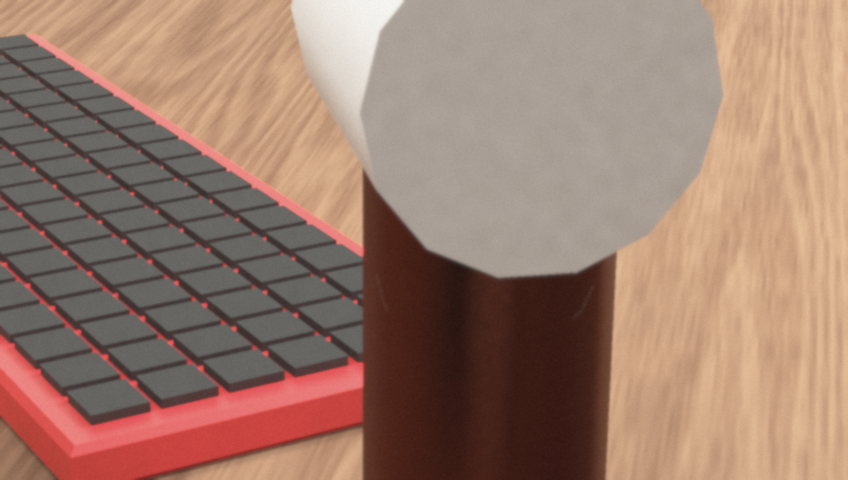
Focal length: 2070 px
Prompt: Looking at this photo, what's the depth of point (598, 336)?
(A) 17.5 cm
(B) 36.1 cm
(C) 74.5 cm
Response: B

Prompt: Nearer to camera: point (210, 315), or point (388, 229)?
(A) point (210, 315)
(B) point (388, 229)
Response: B

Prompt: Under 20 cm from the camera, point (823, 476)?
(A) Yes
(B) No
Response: B

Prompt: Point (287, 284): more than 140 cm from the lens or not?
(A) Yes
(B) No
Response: B

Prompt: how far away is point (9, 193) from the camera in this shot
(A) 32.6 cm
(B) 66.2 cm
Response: B

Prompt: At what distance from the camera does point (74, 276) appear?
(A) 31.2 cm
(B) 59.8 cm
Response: B

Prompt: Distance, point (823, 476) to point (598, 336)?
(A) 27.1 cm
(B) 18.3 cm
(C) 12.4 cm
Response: B

